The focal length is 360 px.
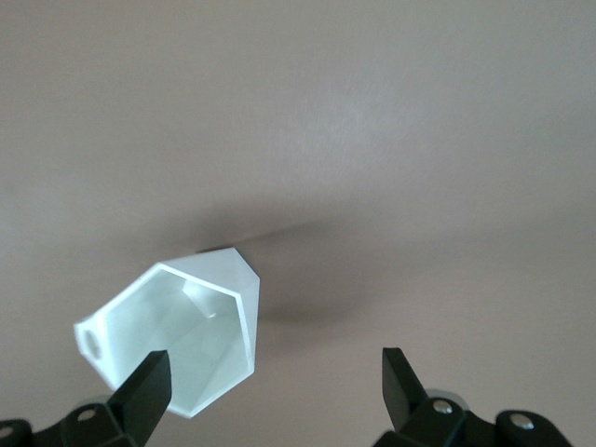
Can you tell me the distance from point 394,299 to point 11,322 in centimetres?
31.4

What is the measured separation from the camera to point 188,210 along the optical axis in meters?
0.28

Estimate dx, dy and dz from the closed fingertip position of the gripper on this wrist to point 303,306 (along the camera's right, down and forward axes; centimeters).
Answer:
(1.3, 0.6, 12.5)

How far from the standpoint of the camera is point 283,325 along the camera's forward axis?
0.29 meters

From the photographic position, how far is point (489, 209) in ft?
0.90

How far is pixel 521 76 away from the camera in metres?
0.26

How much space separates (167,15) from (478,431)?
303 mm

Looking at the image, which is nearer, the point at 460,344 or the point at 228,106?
the point at 228,106

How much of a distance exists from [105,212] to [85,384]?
0.487ft

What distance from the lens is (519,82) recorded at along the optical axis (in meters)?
0.26

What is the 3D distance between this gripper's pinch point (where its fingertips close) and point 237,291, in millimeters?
69

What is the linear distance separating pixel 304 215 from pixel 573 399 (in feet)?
0.88

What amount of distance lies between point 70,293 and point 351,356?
0.771 feet

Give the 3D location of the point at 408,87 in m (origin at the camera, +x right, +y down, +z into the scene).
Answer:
(0.079, -0.102, 0.264)

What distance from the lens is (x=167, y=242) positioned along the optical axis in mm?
284

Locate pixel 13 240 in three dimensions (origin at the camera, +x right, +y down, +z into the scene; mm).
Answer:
(-230, 13, 286)

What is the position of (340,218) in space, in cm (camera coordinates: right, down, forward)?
(3.1, -0.5, 27.9)

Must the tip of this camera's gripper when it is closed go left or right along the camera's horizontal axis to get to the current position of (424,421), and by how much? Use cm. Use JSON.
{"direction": "right", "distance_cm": 4.5}

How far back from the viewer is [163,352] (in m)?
0.15

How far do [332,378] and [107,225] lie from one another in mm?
220

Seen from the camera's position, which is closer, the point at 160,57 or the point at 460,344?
the point at 160,57

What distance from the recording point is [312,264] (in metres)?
0.28

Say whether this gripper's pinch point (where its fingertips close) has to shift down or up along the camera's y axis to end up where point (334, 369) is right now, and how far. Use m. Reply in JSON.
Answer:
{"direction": "down", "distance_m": 0.059}

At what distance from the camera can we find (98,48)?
26.5 cm

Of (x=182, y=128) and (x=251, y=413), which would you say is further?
(x=251, y=413)
